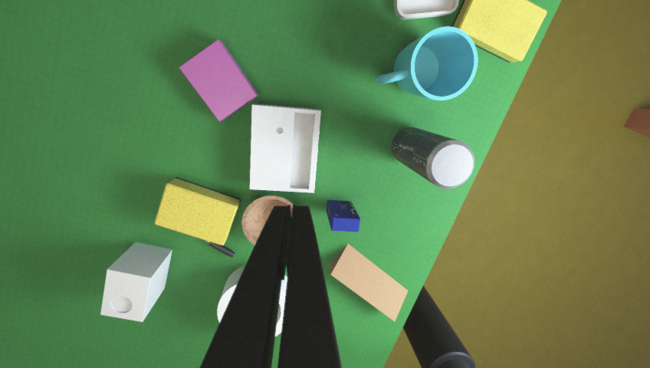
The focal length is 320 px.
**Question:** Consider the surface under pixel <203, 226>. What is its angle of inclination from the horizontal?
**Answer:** 0°

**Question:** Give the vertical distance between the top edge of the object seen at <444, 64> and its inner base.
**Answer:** 80 millimeters

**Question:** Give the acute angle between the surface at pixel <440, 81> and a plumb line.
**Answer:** 6°

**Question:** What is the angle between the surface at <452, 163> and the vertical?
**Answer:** 90°

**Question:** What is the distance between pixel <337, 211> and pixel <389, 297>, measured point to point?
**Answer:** 189 millimeters

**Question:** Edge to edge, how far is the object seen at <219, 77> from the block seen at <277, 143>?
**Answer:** 5 millimeters

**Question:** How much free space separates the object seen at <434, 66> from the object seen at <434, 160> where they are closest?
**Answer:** 39 millimeters

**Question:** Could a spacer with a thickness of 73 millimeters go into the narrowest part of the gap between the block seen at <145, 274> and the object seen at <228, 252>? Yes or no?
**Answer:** no

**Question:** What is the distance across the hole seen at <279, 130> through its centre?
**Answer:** 9 millimeters

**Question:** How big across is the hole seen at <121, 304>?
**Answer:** 26 millimeters

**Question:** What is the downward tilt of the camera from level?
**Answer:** 73°

